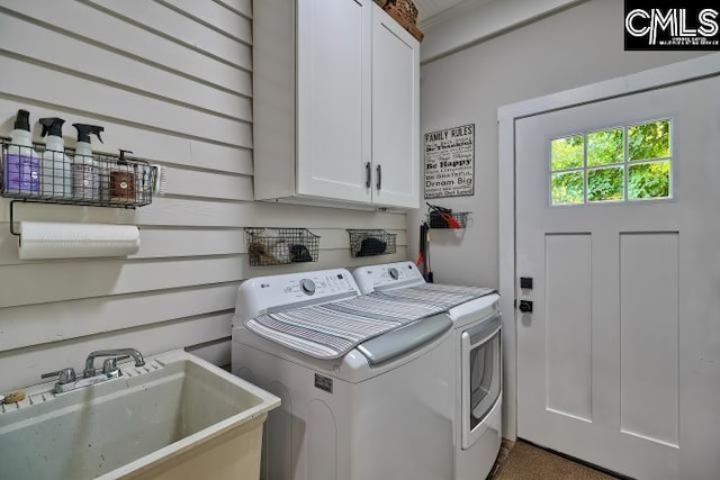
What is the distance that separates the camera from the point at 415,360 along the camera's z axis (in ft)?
3.90

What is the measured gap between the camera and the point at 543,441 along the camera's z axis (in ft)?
6.61

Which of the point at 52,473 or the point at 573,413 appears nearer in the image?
the point at 52,473

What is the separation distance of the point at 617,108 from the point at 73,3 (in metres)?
2.42

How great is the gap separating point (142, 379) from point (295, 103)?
120 cm

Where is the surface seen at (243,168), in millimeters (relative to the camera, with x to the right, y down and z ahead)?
(-556, -344, 1594)

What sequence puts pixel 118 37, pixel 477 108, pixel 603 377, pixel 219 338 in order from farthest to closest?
pixel 477 108 → pixel 603 377 → pixel 219 338 → pixel 118 37

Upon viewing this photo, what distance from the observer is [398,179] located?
6.59 ft

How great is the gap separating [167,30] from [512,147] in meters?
1.90

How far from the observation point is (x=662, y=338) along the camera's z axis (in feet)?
5.48

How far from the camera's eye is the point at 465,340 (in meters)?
1.51

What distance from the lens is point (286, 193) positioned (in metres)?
1.47

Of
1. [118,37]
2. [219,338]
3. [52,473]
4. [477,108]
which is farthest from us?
[477,108]

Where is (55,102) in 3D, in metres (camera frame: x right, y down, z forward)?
(-0.99, -0.45, 1.08)

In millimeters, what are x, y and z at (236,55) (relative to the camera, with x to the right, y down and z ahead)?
(-578, -866, 1566)

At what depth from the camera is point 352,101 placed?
1.68 metres

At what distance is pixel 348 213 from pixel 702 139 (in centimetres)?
180

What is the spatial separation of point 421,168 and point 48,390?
2297 millimetres

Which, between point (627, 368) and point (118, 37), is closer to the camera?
point (118, 37)

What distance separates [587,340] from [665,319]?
14.2 inches

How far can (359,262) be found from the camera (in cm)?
222

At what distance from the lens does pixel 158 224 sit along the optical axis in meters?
1.32

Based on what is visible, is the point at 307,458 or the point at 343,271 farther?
the point at 343,271
